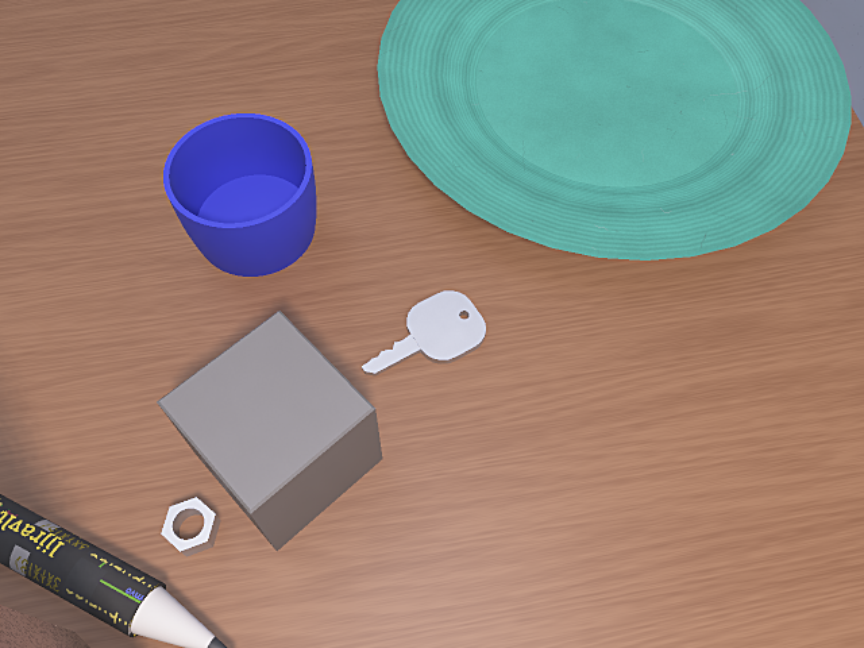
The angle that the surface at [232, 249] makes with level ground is 87 degrees.
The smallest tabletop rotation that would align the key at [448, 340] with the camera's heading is 58 degrees.
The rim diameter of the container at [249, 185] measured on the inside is 5.2 centimetres.
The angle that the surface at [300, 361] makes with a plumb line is 90 degrees.
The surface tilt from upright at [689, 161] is 90 degrees.
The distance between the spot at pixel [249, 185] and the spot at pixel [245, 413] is 13.2 centimetres.
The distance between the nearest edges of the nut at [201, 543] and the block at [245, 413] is 0.8 centimetres.
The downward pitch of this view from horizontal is 61 degrees.
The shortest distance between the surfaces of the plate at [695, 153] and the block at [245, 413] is 9.2 centimetres.
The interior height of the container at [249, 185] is 3.3 centimetres.
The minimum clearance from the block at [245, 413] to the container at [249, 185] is 4.4 centimetres.
